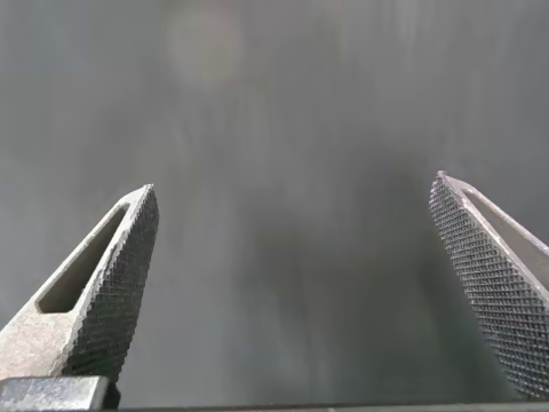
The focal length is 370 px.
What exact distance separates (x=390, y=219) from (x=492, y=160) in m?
0.07

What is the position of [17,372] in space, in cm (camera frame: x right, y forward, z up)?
(-4.5, 6.4, -2.9)

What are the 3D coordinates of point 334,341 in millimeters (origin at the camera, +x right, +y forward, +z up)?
(31, 194, -71)

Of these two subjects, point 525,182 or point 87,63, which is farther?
point 87,63

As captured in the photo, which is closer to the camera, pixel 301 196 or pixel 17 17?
pixel 301 196

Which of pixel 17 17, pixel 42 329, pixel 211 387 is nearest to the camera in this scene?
pixel 42 329

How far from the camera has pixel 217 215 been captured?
0.740 feet

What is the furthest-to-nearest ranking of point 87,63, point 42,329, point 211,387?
point 87,63 > point 211,387 > point 42,329

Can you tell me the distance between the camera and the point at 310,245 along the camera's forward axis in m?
0.21

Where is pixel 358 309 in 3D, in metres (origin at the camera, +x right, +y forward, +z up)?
(0.045, 0.199, -0.055)

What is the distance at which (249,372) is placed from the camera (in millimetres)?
191

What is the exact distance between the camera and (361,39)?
271 millimetres

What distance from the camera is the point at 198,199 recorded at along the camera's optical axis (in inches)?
9.08

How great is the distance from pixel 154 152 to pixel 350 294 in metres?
0.15

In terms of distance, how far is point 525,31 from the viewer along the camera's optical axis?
0.26 metres

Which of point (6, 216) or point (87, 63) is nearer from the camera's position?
point (6, 216)

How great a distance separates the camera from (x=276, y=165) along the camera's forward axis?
0.775 ft

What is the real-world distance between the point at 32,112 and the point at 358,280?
26.0 centimetres

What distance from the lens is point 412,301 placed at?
19.9 cm

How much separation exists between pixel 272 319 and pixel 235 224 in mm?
59

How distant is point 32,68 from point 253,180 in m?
0.21

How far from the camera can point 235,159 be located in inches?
9.44

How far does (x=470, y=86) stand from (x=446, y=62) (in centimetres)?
2.5
